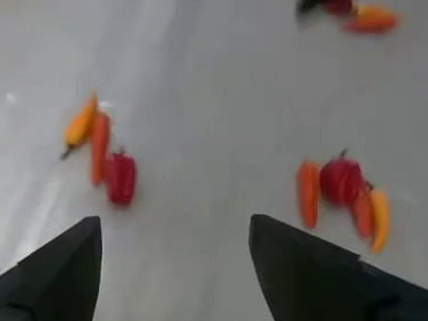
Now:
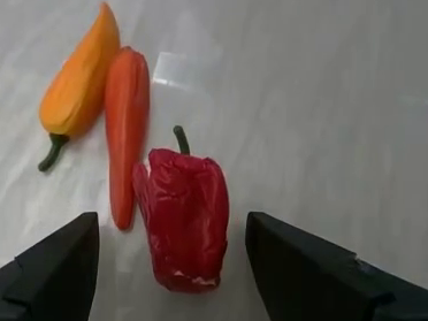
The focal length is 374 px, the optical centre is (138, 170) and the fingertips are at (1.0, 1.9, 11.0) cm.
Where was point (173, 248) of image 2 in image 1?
[116, 189]
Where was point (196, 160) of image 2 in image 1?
[125, 157]
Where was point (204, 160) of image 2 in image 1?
[129, 157]
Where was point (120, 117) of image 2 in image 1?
[97, 141]
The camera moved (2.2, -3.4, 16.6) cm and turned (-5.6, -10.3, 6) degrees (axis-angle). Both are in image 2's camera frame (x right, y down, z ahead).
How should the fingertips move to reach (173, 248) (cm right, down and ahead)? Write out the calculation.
Match in image 1: (116, 189)
Lens distortion: small
With the camera's turn undone = (116, 189) rotated by (5.6, 10.3, -6) degrees = (184, 151)
Parallax in y = 151 - 248 = -97 px
Pixels from centre = 151 - 170 = -19 px
Depth = (focal length * move down - pixels from centre * move ahead) / parallax = (374 * (-3.4) - (-19) * 16.6) / (-97) = (-1271.6 - (-315.4)) / (-97) = -956.2 / (-97) = 9.9 cm
Right of the camera = (x - centre x) * depth / focal length = (173 - 138) * 9.9 / 374 = 0.9 cm
Down from the camera = (y - centre y) * depth / focal length = (248 - 170) * 9.9 / 374 = 2.1 cm
Offset = (right, down, depth) - fingertips = (0.9, 2.1, 9.9) - (1.0, 1.9, 11.0) = (-0.1, 0.2, -1.1) cm
Between the fingers? yes
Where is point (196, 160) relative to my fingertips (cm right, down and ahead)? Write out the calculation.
Match in image 1: (125, 157)
Lens distortion: too large to triangulate
Depth by eye ≈ 9.5 cm
Right of the camera = (x - centre x) * depth / focal length = (196 - 138) * 9.5 / 374 = 1.5 cm
Down from the camera = (y - centre y) * depth / focal length = (160 - 170) * 9.5 / 374 = -0.3 cm
Offset = (right, down, depth) - fingertips = (1.5, -0.3, 9.5) - (1.0, 1.9, 11.0) = (0.5, -2.2, -1.5) cm
Between the fingers? no
